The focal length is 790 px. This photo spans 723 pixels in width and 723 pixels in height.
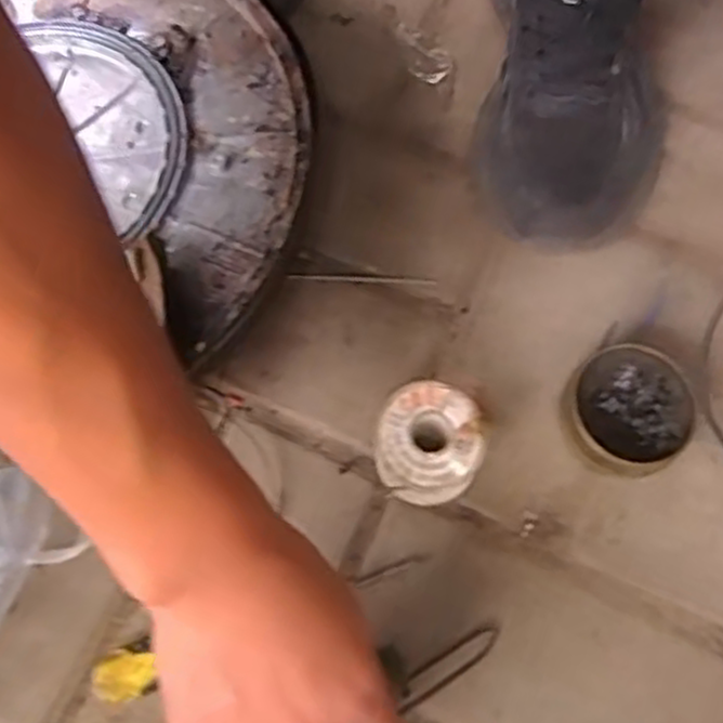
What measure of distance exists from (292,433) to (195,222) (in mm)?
130

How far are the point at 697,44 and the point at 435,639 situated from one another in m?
0.42

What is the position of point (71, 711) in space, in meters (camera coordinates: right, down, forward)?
(-0.143, 0.171, 0.411)

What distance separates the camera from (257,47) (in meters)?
0.45

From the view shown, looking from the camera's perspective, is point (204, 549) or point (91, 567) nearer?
point (204, 549)

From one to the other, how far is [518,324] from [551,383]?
0.04 m

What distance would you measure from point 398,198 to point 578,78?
0.427 ft

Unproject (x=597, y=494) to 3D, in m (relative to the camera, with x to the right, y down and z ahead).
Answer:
(0.128, 0.070, 0.437)

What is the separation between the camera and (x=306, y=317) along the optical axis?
0.47m

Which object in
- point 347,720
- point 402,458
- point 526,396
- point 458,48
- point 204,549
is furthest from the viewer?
point 458,48

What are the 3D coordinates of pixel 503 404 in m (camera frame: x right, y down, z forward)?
(0.080, 0.023, 0.449)

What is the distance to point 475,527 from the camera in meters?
0.43

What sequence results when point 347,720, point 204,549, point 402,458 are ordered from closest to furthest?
point 204,549
point 347,720
point 402,458

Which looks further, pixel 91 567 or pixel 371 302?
pixel 371 302

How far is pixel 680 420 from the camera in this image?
16.57 inches

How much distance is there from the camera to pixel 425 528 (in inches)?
17.04

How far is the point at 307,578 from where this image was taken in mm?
309

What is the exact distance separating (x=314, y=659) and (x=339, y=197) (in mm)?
286

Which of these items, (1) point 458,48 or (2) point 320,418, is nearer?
(2) point 320,418

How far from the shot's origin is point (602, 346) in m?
0.46

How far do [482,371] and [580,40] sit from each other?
19.4 cm

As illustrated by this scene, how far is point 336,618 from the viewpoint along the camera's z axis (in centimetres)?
31.4

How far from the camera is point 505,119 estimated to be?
449mm
